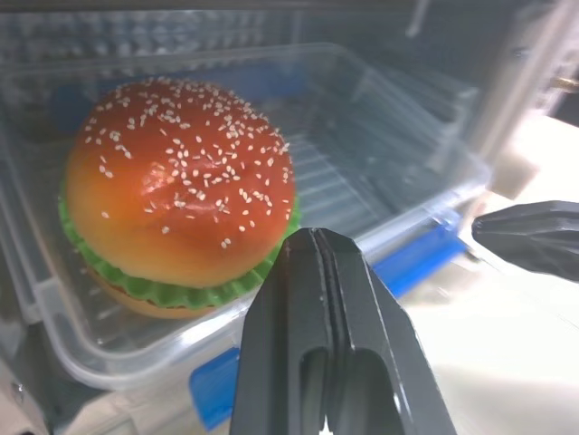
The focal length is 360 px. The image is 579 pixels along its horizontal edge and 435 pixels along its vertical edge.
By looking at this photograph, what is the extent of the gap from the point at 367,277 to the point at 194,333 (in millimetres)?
86

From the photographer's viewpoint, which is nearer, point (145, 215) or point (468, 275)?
point (145, 215)

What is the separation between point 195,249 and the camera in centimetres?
13.7

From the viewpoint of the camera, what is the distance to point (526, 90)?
19.3cm

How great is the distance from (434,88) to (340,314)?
0.213 m

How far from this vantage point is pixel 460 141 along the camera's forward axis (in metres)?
0.224

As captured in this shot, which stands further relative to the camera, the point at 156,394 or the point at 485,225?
the point at 485,225

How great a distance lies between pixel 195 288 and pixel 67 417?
0.061 metres

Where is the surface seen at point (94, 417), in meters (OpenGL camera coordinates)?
(-0.065, -0.066, -0.117)

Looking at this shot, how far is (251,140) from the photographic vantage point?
6.25 inches

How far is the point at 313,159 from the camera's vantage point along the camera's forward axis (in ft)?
0.931

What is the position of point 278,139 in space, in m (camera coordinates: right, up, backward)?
(-0.006, 0.039, -0.175)

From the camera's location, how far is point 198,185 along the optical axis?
138mm

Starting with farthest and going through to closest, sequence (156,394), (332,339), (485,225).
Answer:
(485,225) → (156,394) → (332,339)

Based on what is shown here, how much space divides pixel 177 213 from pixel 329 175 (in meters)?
0.161

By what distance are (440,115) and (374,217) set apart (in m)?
0.079

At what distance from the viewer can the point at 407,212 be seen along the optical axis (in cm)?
20.1

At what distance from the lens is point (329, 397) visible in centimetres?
6.1

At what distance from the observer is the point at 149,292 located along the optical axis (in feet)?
0.480

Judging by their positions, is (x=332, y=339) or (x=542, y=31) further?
(x=542, y=31)

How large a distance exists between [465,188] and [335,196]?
85mm

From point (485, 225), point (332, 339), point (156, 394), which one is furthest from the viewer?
point (485, 225)

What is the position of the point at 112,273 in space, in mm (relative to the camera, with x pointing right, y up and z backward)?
(-74, -23, -147)
